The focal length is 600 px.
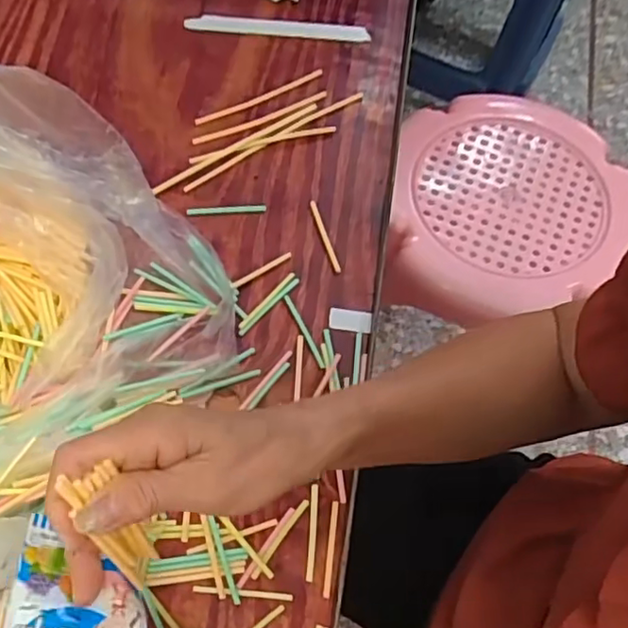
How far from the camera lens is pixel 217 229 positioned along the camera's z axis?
488mm

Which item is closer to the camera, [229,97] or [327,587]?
[327,587]

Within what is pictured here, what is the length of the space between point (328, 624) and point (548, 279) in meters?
0.54

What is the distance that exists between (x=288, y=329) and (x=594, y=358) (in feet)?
0.64

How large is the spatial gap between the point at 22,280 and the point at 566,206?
0.65m

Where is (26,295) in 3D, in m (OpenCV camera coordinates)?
(-0.204, -0.012, 0.407)

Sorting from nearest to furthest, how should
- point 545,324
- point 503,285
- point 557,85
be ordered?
point 545,324, point 503,285, point 557,85

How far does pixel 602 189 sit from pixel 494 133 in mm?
145

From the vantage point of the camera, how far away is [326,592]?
1.181 ft

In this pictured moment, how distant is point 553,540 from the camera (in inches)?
15.68

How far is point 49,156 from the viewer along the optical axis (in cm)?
43.2

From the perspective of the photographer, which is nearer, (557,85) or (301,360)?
(301,360)

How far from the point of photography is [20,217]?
16.26 inches

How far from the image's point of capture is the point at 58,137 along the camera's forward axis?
42.7 centimetres

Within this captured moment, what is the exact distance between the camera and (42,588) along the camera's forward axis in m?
0.24

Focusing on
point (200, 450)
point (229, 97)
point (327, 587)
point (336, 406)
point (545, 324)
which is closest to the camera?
point (200, 450)

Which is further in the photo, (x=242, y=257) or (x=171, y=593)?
(x=242, y=257)

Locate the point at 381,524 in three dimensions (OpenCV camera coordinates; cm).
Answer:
(5.4, 17.8, 49.4)

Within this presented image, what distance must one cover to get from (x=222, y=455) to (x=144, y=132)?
1.186ft

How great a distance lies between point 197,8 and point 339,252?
0.907ft

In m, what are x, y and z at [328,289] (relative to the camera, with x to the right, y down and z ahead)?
(0.006, -0.013, 0.478)

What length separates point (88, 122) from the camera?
0.43 m

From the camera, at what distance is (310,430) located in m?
0.29
